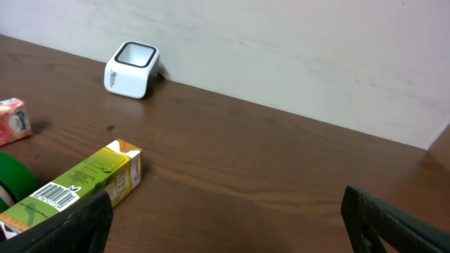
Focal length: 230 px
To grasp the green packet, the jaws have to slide left.
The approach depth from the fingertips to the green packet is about 12.0cm.
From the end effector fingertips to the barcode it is 17.6cm.
